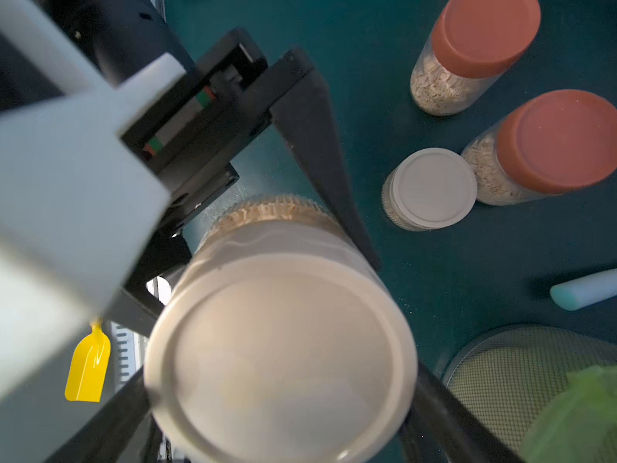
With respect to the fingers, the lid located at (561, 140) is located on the right.
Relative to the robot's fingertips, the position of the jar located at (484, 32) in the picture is higher.
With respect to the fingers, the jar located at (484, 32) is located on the right.
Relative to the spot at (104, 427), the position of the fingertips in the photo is higher.
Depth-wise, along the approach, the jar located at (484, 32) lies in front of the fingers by 22.3 centimetres.
